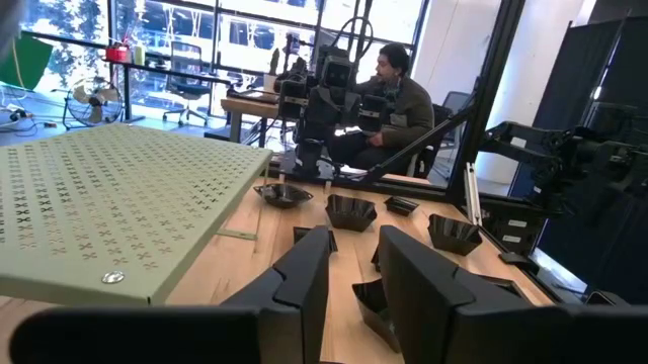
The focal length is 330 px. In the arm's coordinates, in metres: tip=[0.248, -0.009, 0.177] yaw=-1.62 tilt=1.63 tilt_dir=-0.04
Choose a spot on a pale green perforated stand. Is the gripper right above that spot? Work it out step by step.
Pale green perforated stand: pixel (123, 192)
Going straight down, the gripper lands: below the image
Gap right in the image ≈ -0.160 m
Gap up in the image ≈ 0.135 m
Image right, in the arm's axes = (cos(yaw), sin(yaw)) = (cos(-1.62), sin(-1.62)) = (-0.049, -0.999)
Image up, in the arm's axes = (-sin(yaw), cos(yaw)) = (0.999, -0.049)
Move = gap right × image right + gap up × image up = -0.160 × (-0.049, -0.999) + 0.135 × (0.999, -0.049) = (0.143, 0.153) m
New position = tip + move = (0.248, -0.009) + (0.143, 0.153) = (0.391, 0.144) m
Length of the move = √(0.143² + 0.153²) = 0.209 m
Lined up (within 0.02 m)? 0.209 ≥ 0.02, so no
